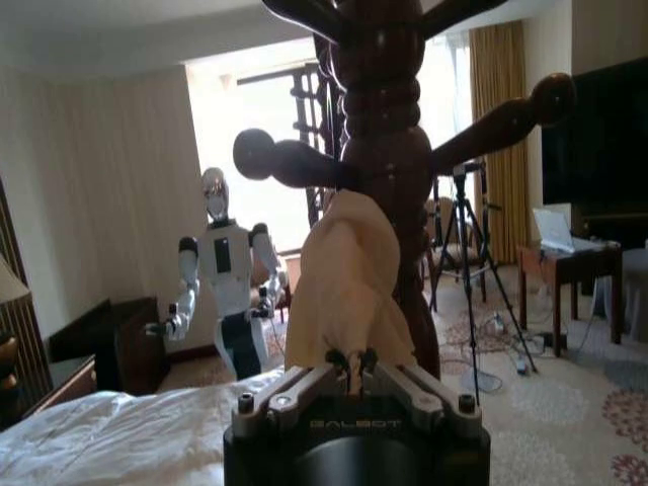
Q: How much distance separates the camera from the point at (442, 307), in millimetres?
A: 3676 mm
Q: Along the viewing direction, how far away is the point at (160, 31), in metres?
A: 3.056 m
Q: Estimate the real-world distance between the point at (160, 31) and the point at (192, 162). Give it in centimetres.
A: 93.3 cm
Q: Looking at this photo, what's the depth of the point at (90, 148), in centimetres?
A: 322.2 cm
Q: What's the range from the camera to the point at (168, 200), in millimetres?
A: 3394 mm
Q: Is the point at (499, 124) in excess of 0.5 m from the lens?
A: No
